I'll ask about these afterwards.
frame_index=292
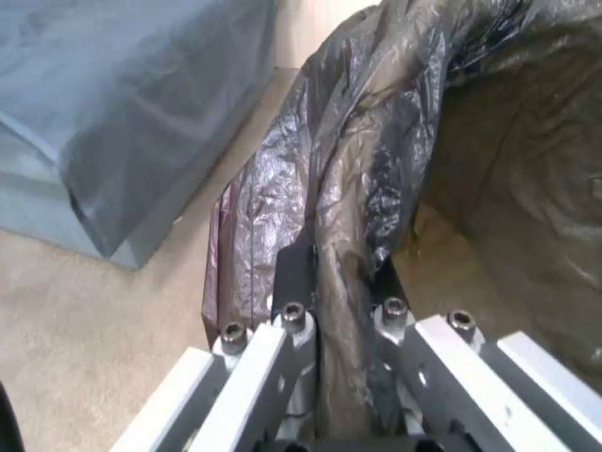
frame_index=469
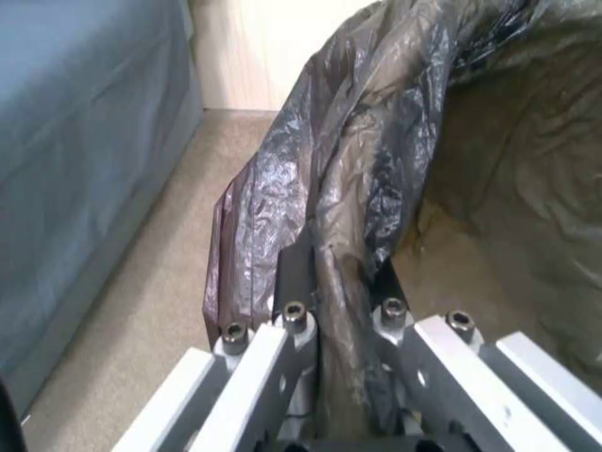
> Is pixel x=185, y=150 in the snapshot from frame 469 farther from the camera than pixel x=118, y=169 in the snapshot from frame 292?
Yes
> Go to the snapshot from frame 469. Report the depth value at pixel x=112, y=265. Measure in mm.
Roughly 530 mm
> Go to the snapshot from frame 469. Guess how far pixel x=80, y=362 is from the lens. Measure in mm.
Roughly 446 mm
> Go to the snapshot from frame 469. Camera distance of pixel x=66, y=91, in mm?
Roughly 383 mm
